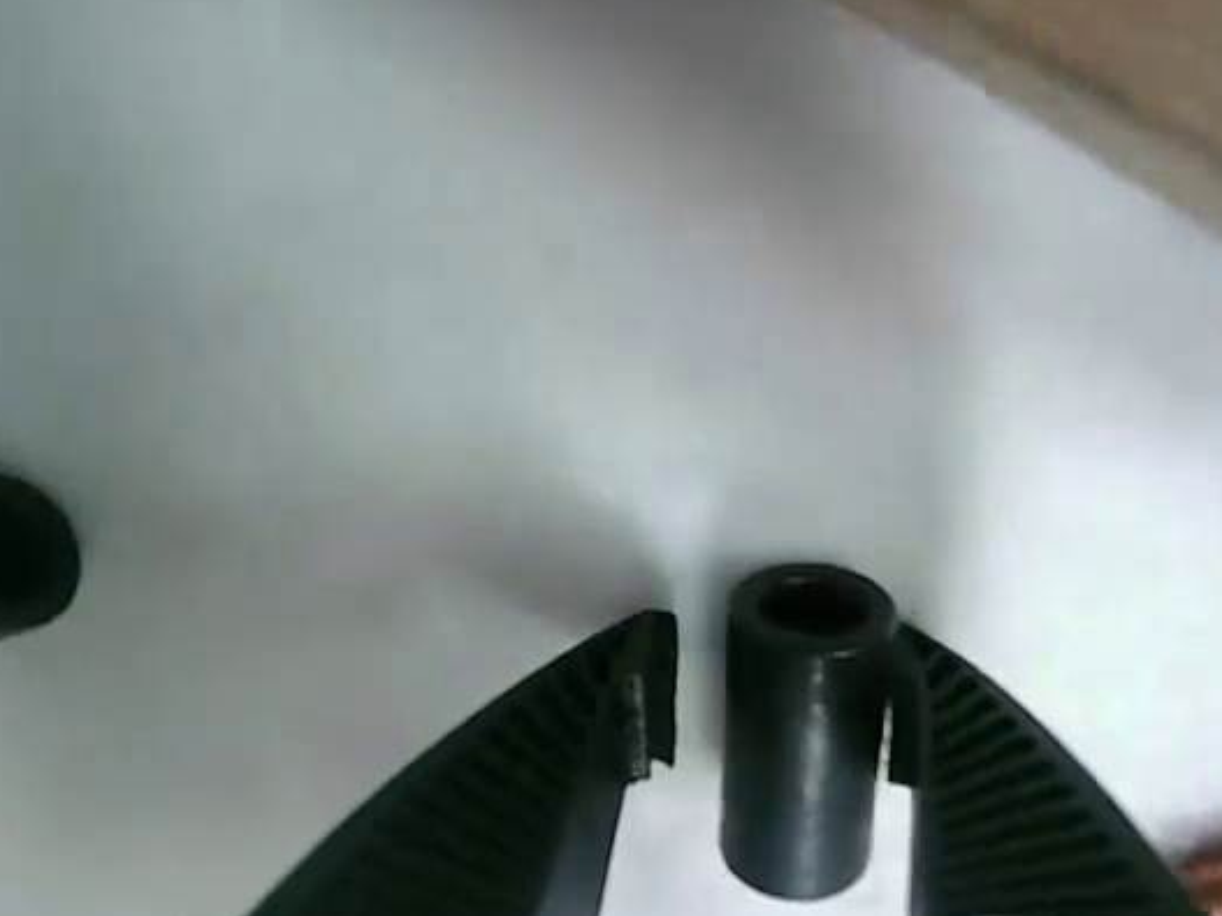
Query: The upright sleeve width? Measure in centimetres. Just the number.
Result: 2.1
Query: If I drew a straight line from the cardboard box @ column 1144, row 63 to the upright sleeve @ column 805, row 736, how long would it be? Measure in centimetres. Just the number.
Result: 6.8
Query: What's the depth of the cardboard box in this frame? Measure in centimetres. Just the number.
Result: 8.2
